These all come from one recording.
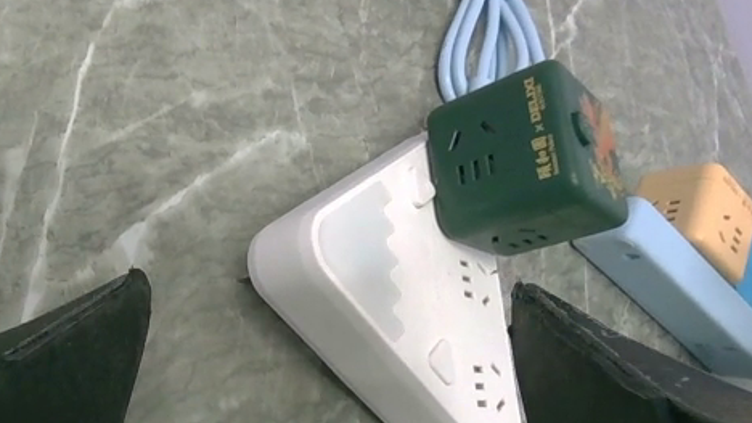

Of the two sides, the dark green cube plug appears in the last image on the right.
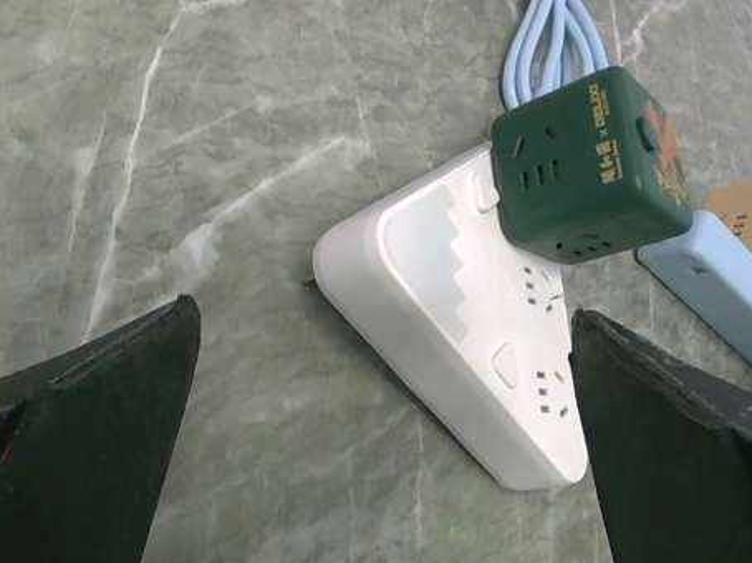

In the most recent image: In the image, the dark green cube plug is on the right.
